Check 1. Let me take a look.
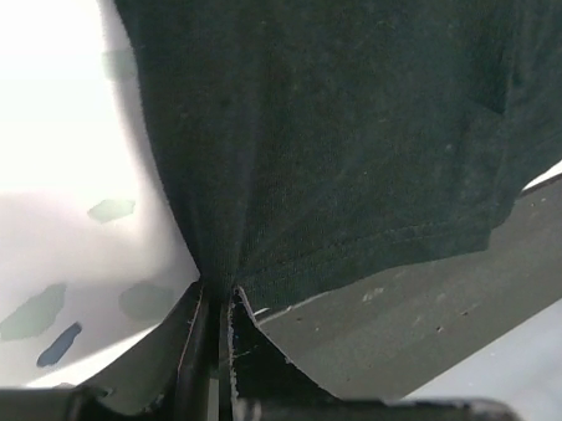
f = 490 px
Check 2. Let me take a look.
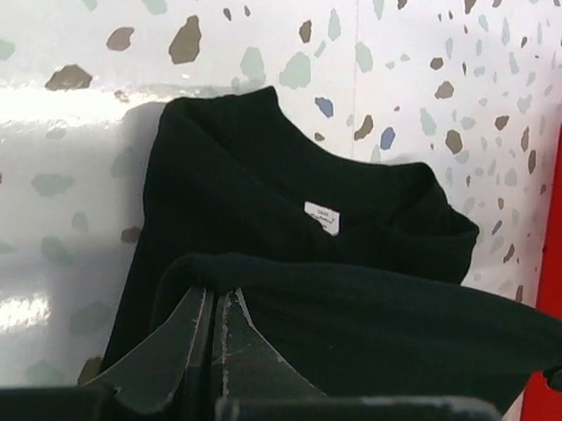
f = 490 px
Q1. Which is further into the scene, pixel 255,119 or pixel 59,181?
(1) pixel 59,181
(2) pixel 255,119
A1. (2) pixel 255,119

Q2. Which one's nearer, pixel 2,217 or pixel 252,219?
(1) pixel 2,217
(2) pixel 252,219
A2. (1) pixel 2,217

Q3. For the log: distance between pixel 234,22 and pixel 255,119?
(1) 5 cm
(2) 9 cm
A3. (1) 5 cm

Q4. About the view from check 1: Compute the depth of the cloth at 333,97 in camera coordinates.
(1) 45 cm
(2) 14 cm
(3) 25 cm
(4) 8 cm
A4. (2) 14 cm

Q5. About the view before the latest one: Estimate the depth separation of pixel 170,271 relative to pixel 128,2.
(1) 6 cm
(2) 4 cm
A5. (2) 4 cm

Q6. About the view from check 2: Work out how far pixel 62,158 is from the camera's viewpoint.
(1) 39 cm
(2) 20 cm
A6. (2) 20 cm

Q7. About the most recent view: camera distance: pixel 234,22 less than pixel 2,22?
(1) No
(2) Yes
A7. (1) No

